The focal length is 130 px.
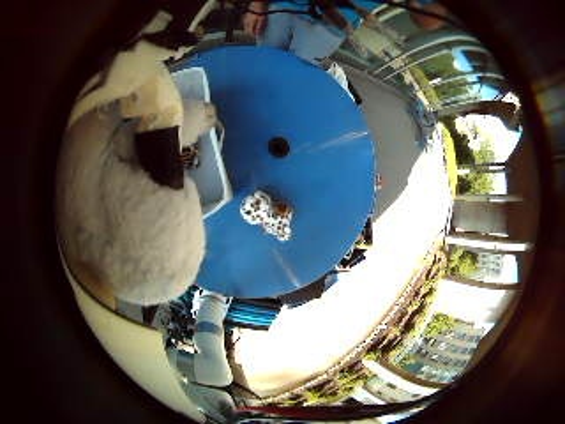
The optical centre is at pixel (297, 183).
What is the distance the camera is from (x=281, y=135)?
1.400 ft

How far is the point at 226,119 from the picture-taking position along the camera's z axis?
352mm

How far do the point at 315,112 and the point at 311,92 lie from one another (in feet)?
0.332

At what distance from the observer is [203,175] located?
32.2 centimetres

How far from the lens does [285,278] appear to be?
437 mm

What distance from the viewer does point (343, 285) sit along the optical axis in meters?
1.597

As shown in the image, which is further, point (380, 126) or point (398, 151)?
point (398, 151)

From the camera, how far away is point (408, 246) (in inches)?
101.63

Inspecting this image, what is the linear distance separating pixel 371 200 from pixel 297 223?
43.0cm

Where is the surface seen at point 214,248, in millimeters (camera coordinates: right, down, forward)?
(-242, 158, 343)

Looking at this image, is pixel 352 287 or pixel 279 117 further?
pixel 352 287

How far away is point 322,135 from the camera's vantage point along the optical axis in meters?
0.493

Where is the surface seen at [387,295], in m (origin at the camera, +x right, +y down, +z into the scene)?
(2.257, 2.458, 2.273)

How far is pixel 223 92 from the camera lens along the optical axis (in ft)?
1.111

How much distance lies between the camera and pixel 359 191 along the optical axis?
58.1cm

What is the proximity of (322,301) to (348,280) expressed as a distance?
0.494 metres

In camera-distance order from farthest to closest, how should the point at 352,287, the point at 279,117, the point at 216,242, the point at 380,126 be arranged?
the point at 380,126
the point at 352,287
the point at 279,117
the point at 216,242

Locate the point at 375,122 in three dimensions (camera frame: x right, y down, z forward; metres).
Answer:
(1.399, -1.267, 1.910)

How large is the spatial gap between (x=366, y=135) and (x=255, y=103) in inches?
22.07

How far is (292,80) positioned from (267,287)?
809mm

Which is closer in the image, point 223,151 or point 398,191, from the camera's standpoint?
point 223,151

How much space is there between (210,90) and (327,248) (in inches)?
28.65

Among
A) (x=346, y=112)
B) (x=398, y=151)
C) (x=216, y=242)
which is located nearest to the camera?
(x=216, y=242)
